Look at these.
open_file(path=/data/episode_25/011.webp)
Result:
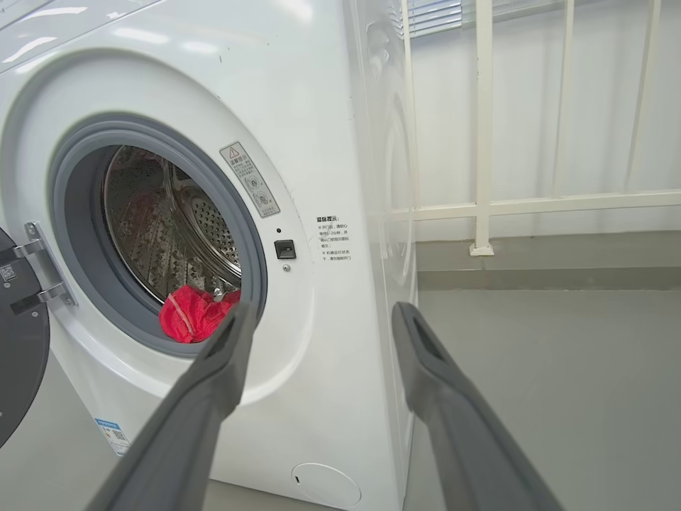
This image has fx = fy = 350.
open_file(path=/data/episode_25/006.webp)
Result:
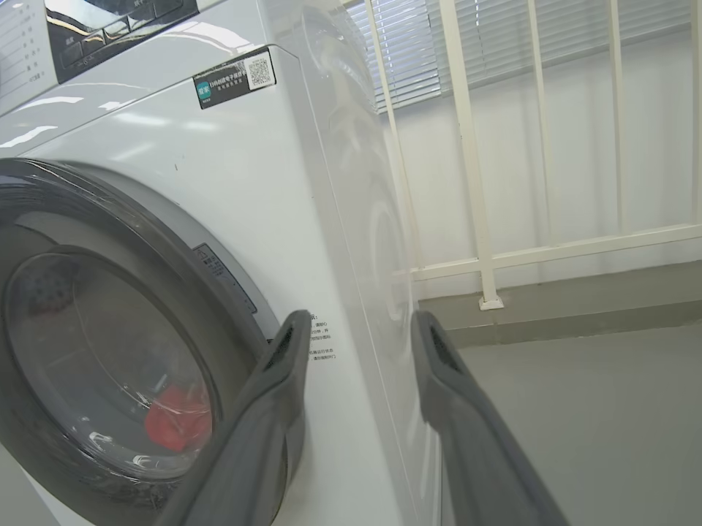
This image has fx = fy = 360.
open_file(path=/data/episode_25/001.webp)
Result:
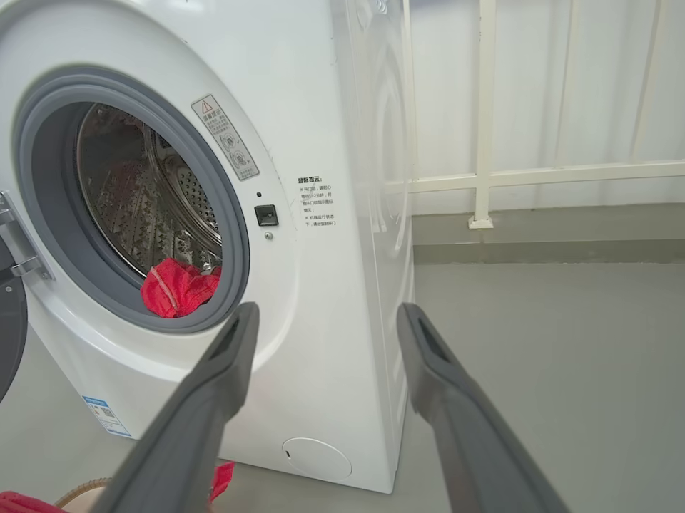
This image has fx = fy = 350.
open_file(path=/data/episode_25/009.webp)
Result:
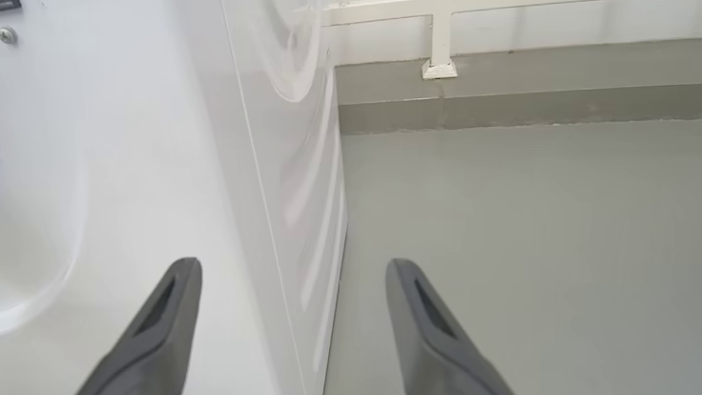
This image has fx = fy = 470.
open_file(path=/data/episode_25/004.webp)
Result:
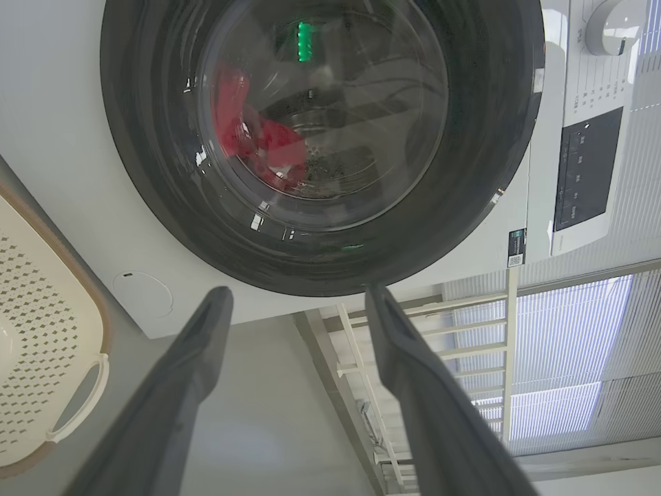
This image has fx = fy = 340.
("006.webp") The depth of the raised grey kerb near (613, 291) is 100 cm.
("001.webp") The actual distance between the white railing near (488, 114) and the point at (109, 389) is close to 104 cm.
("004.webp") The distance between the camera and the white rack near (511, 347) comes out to 157 cm.
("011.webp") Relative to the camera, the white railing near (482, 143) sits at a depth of 98 cm.
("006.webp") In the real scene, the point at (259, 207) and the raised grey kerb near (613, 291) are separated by 108 cm, point to point.
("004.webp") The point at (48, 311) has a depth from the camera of 39 cm.
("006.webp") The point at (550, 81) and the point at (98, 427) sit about 117 cm from each other.
